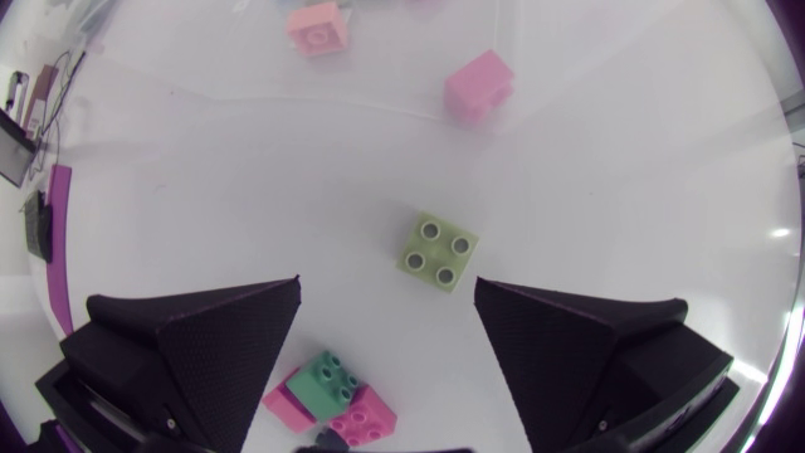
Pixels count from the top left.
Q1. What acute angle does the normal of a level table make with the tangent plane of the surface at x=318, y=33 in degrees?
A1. 2

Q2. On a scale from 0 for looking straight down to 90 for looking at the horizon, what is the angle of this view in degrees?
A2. 6

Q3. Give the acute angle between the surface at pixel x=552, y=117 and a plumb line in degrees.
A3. 90

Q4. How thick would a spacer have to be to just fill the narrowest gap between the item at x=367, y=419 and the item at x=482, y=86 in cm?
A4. 15.9

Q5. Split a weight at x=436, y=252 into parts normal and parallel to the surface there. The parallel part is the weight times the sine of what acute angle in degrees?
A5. 5

